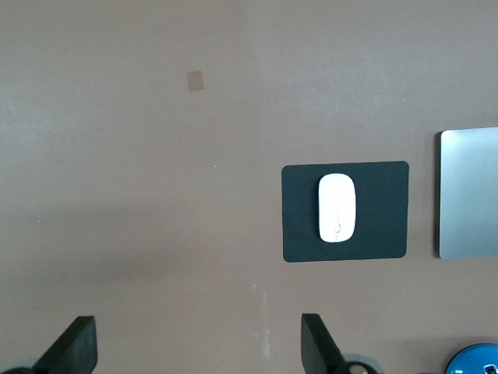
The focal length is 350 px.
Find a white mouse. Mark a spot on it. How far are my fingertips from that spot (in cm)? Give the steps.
Where the fingertips would meet: pixel (200, 320), depth: about 16.4 cm
White mouse: pixel (337, 207), depth: about 56.0 cm
Ahead = object depth - fingertip depth = 56.0 - 16.4 = 39.6 cm
Right of the fingertips: about 19.6 cm
Down from the fingertips: about -3.3 cm
Distance = sqrt(ahead^2 + right^2 + down^2) = sqrt(39.6^2 + 19.6^2 + (-3.3)^2) = 44.3 cm
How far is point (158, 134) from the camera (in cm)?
55.4
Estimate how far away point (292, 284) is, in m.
0.59
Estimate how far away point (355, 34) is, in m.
0.53
